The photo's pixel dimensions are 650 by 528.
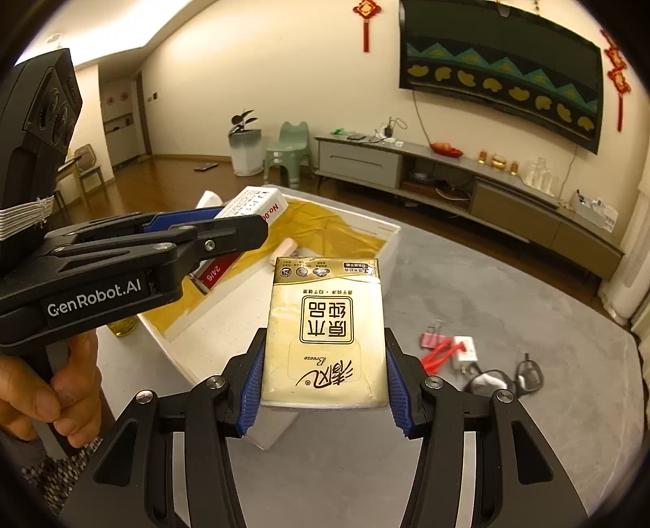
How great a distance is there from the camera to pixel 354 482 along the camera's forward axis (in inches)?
7.31

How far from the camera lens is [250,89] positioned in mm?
2011

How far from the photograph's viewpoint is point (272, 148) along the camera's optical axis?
6.142 ft

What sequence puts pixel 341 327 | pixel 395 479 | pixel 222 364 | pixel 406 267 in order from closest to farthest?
1. pixel 341 327
2. pixel 395 479
3. pixel 222 364
4. pixel 406 267

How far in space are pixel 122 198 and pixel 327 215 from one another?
3196mm

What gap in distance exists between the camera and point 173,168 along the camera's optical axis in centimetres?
293.8

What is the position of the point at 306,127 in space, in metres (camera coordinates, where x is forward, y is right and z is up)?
(1.867, -0.126, 1.186)

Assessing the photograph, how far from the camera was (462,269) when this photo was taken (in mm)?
449

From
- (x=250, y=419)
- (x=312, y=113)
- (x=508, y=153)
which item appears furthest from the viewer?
(x=312, y=113)

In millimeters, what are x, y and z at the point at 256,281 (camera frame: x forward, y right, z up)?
(429, -113, -21)

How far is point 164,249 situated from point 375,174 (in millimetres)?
1648

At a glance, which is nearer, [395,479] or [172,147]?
[395,479]

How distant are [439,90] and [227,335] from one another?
1717mm

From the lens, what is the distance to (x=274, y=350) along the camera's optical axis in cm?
10.1

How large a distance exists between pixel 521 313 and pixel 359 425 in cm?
35.7

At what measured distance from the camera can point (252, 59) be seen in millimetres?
1786

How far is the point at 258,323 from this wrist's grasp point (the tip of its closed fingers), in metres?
0.25

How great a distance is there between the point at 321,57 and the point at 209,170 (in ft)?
5.97

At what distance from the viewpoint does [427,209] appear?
1.66 metres

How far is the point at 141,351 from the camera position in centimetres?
30.3

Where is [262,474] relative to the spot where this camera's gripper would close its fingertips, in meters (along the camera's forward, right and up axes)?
(0.062, -0.063, -0.179)

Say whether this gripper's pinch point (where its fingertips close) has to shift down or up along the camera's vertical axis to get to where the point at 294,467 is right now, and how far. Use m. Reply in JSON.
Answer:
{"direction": "down", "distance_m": 0.171}

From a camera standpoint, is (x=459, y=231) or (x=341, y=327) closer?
(x=341, y=327)

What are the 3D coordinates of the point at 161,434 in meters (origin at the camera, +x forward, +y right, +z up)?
(0.056, -0.052, -0.054)

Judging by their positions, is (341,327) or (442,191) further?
(442,191)

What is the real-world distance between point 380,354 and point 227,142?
3209mm

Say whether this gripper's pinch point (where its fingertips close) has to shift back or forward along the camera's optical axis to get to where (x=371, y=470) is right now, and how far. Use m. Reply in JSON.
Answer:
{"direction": "forward", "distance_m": 0.066}
